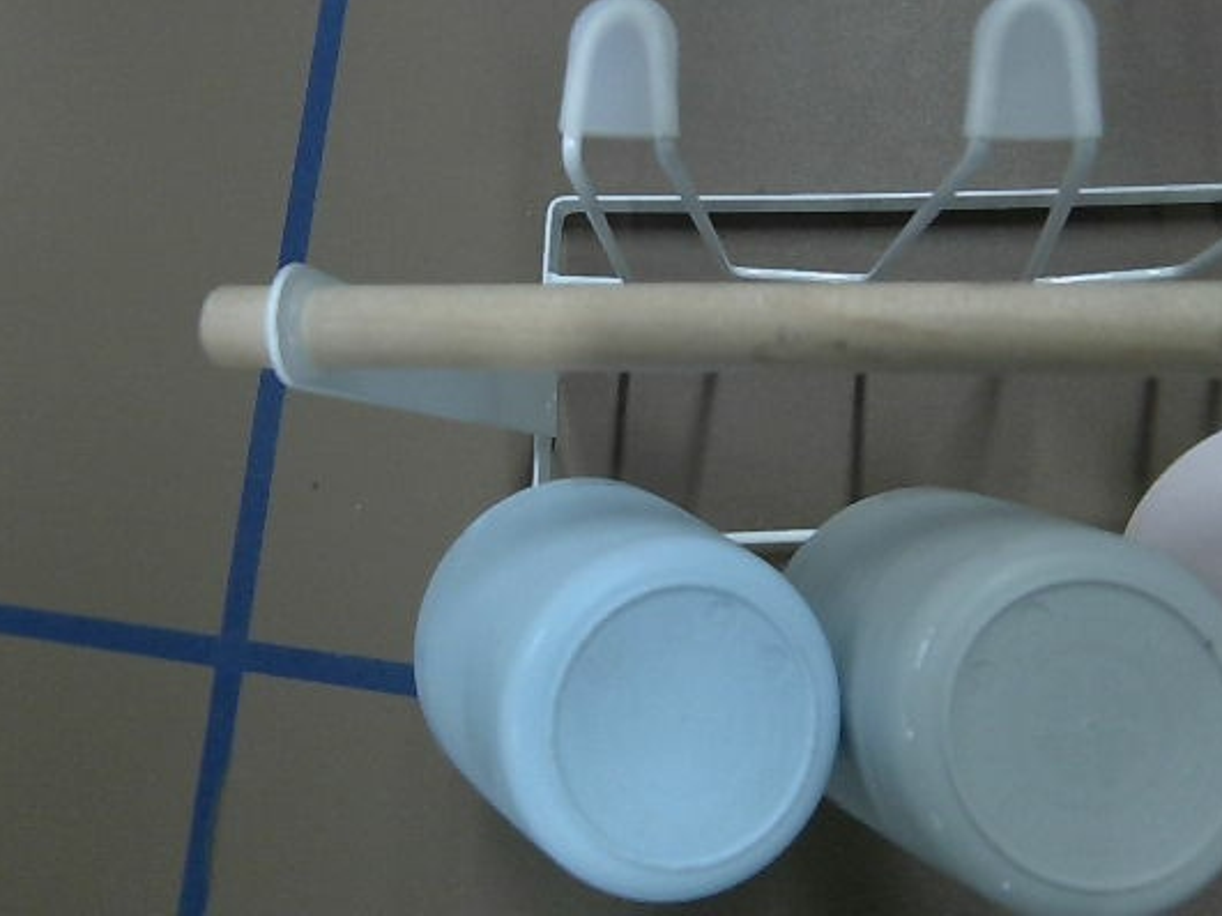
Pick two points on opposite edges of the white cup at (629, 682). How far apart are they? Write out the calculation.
Actual span ≈ 5.4 cm
Endpoints: (527, 835), (724, 540)
Apparent span = √((724 - 527)² + (835 - 540)²) = 355 px
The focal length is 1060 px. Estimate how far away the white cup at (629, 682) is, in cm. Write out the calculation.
Distance from the camera = focal length × actual span / apparent span = 1060 × 5.4 / 355 = 16.1 cm
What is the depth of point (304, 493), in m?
0.349
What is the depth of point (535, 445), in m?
0.326
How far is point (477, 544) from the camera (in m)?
0.230
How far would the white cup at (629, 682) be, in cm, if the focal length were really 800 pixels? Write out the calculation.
Distance from the camera = focal length × actual span / apparent span = 800 × 5.4 / 355 = 12.2 cm
